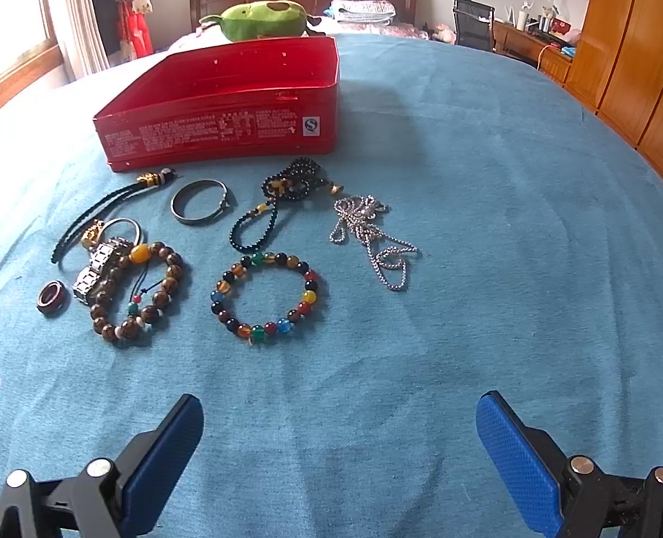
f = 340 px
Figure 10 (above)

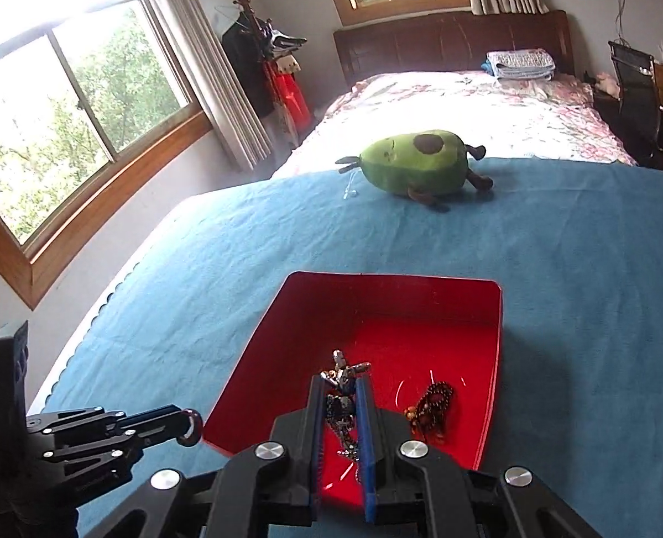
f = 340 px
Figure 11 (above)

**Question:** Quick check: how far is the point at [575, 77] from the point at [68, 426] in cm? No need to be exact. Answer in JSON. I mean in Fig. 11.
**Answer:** {"estimate_cm": 285}

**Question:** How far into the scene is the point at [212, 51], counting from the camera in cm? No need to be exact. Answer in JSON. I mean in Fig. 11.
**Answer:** {"estimate_cm": 166}

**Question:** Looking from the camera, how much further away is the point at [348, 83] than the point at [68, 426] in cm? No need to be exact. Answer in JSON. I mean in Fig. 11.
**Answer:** {"estimate_cm": 235}

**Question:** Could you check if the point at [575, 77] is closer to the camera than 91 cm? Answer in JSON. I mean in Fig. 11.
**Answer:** {"estimate": false}

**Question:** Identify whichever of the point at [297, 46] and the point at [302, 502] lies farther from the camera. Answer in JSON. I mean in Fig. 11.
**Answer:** {"estimate": "point at [297, 46]"}

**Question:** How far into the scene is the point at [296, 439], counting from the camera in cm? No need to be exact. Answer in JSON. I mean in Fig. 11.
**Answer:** {"estimate_cm": 9}

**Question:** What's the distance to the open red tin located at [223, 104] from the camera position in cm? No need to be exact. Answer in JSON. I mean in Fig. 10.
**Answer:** {"estimate_cm": 28}

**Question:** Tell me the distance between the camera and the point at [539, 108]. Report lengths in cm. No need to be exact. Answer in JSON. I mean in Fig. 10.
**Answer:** {"estimate_cm": 46}

